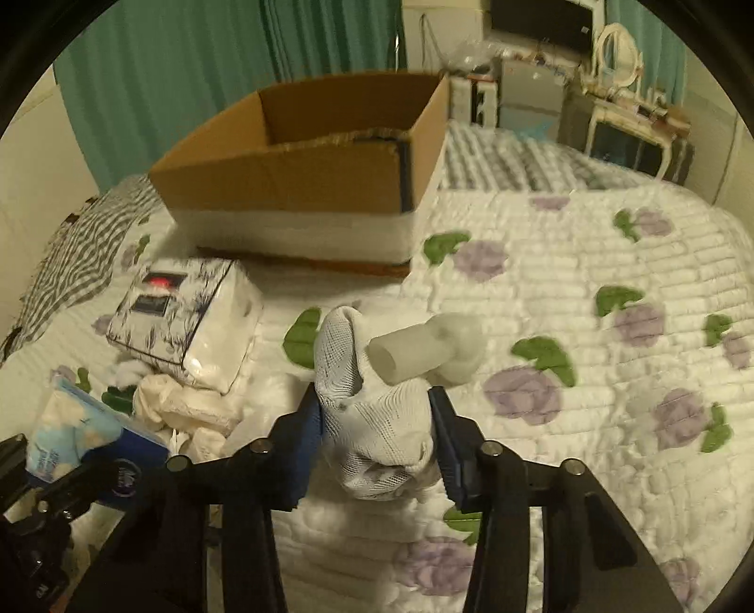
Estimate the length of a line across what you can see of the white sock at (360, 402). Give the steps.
Real size ≈ 3.7 cm
Endpoints: (322, 408), (426, 394)
Size in pixels = √((426 - 322)² + (408 - 394)²) = 105 px
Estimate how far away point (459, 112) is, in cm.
124.1
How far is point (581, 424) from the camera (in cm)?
12.9
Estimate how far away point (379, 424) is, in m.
0.090
